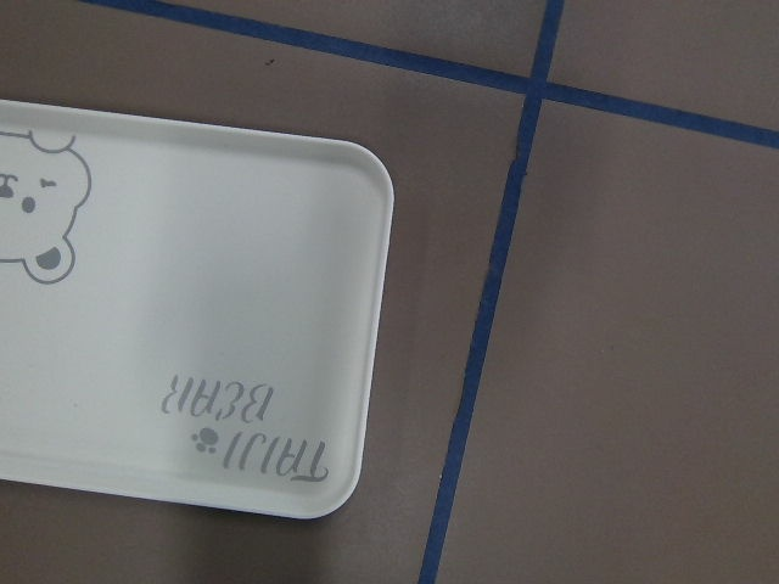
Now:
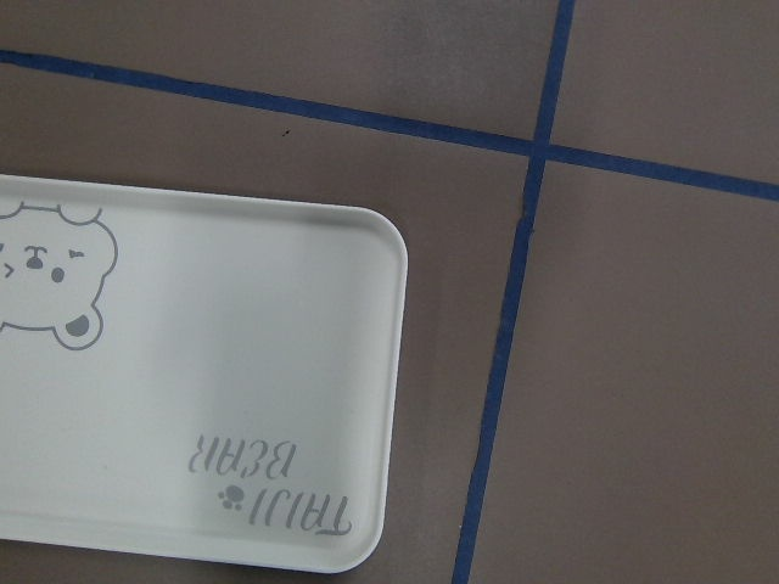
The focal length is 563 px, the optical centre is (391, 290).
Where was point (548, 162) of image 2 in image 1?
[545, 101]
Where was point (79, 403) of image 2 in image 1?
[49, 338]
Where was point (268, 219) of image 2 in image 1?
[249, 152]
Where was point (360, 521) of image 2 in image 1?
[337, 467]
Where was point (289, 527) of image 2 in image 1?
[264, 472]
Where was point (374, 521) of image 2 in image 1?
[351, 468]
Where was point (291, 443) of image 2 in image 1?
[268, 386]
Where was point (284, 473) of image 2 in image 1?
[260, 417]
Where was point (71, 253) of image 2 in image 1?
[42, 182]
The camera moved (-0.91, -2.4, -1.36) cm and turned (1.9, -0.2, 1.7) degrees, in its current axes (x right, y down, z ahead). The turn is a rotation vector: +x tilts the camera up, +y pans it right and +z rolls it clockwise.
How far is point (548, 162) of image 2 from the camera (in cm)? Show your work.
Same point in image 1: (545, 101)
Lens distortion: small
With the camera's turn undone = (545, 101) rotated by (-1.9, 0.2, -1.7) degrees = (540, 117)
Shift in y = 117 - 162 = -45 px
Pixels from centre = 117 - 290 = -173 px
Depth = (focal length × move down - pixels from centre × move ahead) / shift = (563 × (-2.4) - (-173) × (-1.36)) / (-45) = (-1351.2 - 235.28) / (-45) = -1586.48 / (-45) = 35.3 cm
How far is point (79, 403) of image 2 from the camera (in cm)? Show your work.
Same point in image 1: (49, 338)
Lens distortion: small
With the camera's turn undone = (49, 338) rotated by (-1.9, 0.2, -1.7) degrees = (52, 367)
Shift in y = 367 - 403 = -36 px
Pixels from centre = 367 - 290 = 77 px
Depth = (focal length × move down - pixels from centre × move ahead) / shift = (563 × (-2.4) - 77 × (-1.36)) / (-36) = (-1351.2 - (-104.72)) / (-36) = -1246.48 / (-36) = 34.6 cm
